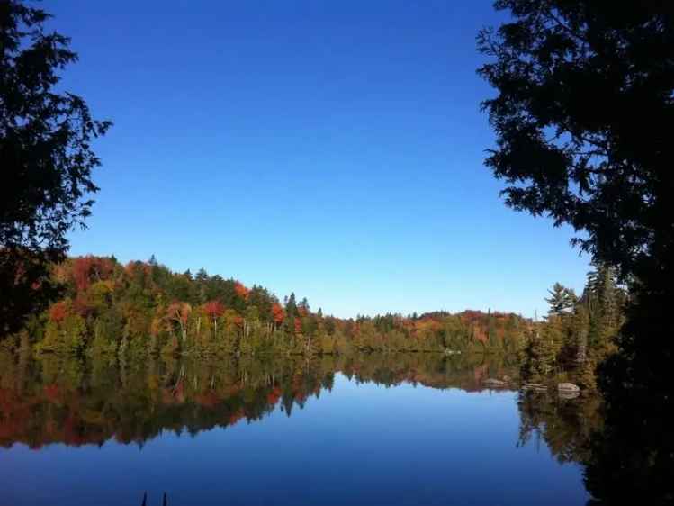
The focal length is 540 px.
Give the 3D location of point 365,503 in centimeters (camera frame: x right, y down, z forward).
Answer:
(120, 1046, 2240)

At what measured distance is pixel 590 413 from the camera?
47388 millimetres

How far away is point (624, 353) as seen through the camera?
14.4 m

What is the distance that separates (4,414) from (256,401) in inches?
874

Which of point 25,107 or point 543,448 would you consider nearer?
point 25,107

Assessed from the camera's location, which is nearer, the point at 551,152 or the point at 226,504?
the point at 551,152

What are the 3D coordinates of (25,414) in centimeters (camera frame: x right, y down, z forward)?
(-2160, 1121, 3727)

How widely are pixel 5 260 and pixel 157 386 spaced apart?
48836mm

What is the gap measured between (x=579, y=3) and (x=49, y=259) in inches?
551

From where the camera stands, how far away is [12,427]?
3314 cm

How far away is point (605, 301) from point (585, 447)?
57936mm

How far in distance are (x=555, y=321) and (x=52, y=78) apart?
72.0 m

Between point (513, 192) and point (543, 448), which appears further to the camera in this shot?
point (543, 448)

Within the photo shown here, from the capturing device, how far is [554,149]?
42.9 feet

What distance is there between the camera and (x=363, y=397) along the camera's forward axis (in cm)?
6275

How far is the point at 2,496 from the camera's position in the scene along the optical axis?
20728mm

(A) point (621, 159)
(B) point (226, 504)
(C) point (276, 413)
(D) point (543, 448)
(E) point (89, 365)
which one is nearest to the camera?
(A) point (621, 159)

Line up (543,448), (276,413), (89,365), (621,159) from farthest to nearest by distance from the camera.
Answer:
(89,365)
(276,413)
(543,448)
(621,159)

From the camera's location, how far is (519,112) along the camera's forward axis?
45.6 feet

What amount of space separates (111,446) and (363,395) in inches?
1492

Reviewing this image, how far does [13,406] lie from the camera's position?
39.9 m

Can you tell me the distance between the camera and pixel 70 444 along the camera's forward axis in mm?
30370

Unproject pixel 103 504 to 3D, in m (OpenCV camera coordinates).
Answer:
(-8.99, 9.71, 20.73)
